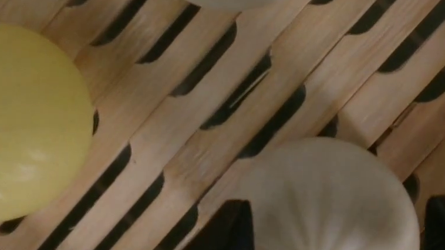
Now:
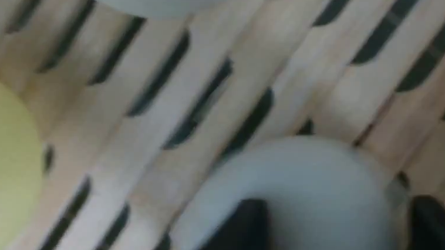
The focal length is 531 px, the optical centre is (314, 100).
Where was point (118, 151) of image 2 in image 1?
[157, 125]
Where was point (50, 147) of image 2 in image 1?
[96, 115]
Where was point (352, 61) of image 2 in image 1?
[379, 70]
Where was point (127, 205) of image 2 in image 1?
[162, 175]
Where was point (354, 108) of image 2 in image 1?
[377, 112]
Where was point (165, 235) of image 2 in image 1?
[194, 208]
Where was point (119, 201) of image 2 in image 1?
[156, 171]
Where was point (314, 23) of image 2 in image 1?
[349, 31]
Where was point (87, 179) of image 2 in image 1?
[127, 147]
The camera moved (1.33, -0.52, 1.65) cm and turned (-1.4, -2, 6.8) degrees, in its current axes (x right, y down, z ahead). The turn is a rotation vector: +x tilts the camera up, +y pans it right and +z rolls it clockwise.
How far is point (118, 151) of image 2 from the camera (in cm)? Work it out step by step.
Same point in image 1: (157, 125)
Lens distortion: small
With the camera's turn undone = (157, 125) rotated by (1.4, 2, -6.8) degrees = (180, 129)
Disparity in x = 180 - 118 = 62 px
Pixels from centre = 180 - 314 = -134 px
Depth = (focal length · move right - pixels from centre · move ahead) / disparity = (531 · 1.33 - (-134) · 1.65) / 62 = (706.23 - (-221.1)) / 62 = 927.33 / 62 = 15.0 cm
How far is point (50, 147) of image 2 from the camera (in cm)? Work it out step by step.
Same point in image 1: (96, 115)
Lens distortion: small
With the camera's turn undone = (96, 115) rotated by (1.4, 2, -6.8) degrees = (120, 126)
Disparity in x = 120 - 50 = 70 px
Pixels from centre = 120 - 314 = -194 px
Depth = (focal length · move right - pixels from centre · move ahead) / disparity = (531 · 1.33 - (-194) · 1.65) / 70 = (706.23 - (-320.1)) / 70 = 1026.33 / 70 = 14.7 cm
